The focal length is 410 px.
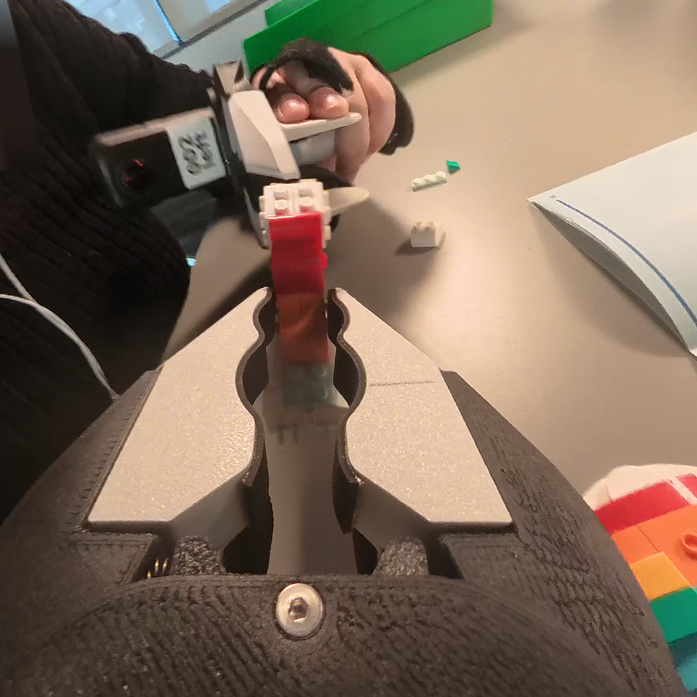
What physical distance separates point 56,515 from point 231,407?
0.113ft

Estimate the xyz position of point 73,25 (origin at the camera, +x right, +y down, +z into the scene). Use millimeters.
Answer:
(-219, -257, 289)

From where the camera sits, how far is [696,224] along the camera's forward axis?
179 millimetres

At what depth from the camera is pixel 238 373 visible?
9.3cm

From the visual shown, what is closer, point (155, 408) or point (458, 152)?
point (155, 408)

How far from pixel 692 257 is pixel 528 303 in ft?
0.190

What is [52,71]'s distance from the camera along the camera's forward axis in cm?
26.4

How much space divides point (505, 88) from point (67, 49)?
0.357m

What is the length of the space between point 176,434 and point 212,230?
35.5cm

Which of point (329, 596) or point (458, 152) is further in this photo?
point (458, 152)

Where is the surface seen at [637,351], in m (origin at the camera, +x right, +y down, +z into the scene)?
(0.109, 0.001, 0.170)

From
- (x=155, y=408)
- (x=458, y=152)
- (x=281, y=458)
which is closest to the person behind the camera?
(x=155, y=408)

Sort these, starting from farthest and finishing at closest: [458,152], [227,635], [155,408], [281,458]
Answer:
[458,152] > [281,458] > [155,408] > [227,635]

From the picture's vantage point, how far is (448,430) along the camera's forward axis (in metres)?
0.083

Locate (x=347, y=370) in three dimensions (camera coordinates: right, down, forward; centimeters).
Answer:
(-0.1, 0.5, 10.4)

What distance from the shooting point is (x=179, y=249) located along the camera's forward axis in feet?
1.109

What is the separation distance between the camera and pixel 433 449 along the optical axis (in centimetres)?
7.9

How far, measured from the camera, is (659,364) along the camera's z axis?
164 millimetres

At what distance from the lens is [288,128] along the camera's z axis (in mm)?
160

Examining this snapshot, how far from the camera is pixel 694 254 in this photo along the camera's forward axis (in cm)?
17.2

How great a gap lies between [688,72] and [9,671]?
0.399m

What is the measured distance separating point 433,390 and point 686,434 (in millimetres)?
106
